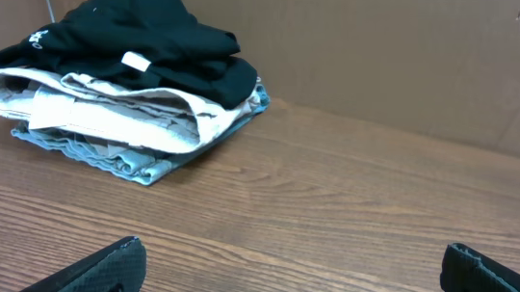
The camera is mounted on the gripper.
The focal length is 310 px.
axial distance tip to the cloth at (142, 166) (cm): 22
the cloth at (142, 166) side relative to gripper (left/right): left
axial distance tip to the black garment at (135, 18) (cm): 33
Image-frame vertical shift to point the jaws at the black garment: up
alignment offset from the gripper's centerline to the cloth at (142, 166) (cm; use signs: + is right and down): [-17, 10]
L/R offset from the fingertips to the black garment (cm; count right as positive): -19
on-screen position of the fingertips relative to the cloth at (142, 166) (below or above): below
